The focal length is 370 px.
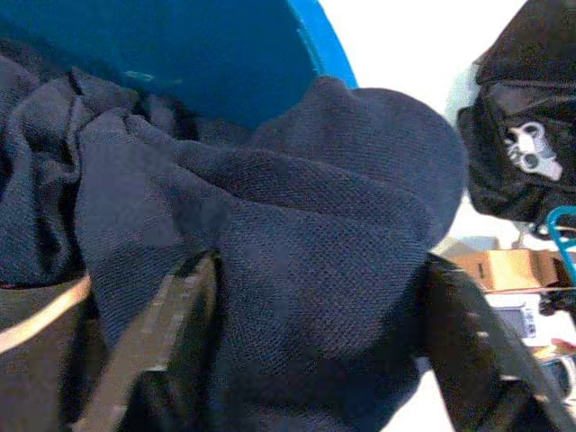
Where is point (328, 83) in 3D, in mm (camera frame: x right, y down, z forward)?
(13, -42, 120)

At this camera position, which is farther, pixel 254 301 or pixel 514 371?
pixel 254 301

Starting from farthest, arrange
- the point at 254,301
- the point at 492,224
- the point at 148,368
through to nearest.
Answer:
the point at 492,224
the point at 254,301
the point at 148,368

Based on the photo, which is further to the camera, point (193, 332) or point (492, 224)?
point (492, 224)

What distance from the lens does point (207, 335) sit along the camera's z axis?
0.289ft

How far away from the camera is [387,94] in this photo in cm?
11.9

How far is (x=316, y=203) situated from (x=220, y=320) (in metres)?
0.039

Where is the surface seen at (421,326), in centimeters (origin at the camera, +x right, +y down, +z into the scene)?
(3.4, 2.9, 9.3)

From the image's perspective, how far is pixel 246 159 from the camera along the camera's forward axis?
0.108 metres

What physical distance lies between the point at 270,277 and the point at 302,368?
2.3 cm

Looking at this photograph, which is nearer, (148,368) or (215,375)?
(148,368)

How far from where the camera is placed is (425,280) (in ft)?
0.301

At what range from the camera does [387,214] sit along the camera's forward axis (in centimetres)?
9.1

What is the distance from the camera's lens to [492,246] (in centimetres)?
92.4

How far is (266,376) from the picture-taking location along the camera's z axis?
89 millimetres

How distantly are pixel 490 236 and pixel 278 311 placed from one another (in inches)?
39.16

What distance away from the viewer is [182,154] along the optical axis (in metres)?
0.143

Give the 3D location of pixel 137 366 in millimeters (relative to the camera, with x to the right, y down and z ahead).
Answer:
(-27, 28, 64)

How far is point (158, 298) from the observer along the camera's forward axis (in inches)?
3.13

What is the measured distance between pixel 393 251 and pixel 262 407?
51mm

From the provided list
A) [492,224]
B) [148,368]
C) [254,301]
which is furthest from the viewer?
[492,224]

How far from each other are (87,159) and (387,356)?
14.6 centimetres

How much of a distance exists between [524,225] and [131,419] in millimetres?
1094
